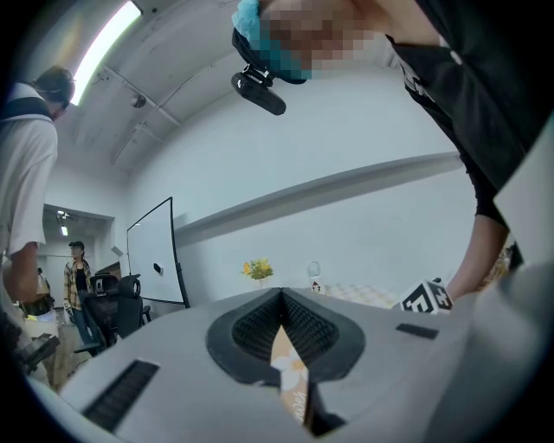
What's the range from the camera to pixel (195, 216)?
Roughly 1033 mm from the viewpoint.
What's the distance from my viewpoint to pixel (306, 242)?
Somewhere near 941 mm.
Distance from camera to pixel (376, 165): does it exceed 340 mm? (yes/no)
yes
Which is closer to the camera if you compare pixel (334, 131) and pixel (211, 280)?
Pixel (334, 131) is closer.
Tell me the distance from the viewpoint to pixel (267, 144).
It's 952 mm away.
